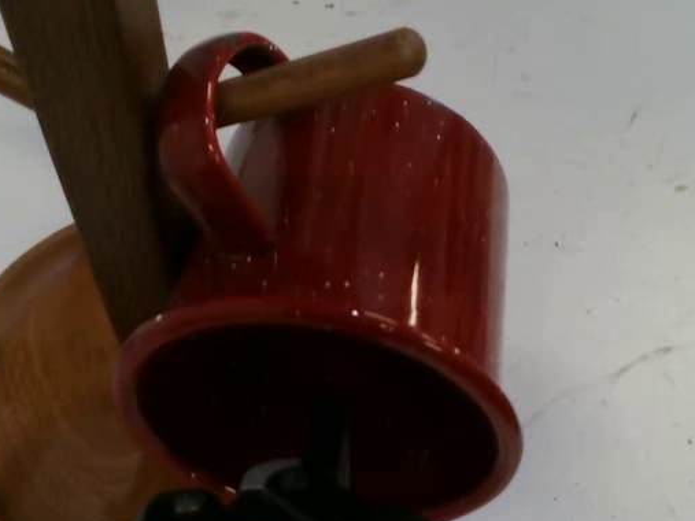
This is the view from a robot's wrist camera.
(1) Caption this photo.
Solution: A glossy red mug hanging on a wooden peg above a pale surface.
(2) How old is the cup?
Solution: The photo doesn't show how old it is.
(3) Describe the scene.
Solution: A shiny red mug hangs by its handle from a wooden peg on an upright post, with its open rim tilted downward. A round wooden surface sits at the lower left, and the background is a pale, scuffed surface. Dark gripper parts show at the bottom edge.
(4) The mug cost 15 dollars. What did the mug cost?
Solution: 15 dollars
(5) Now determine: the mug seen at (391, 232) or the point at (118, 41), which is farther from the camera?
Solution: Looks like the mug seen at (391, 232).
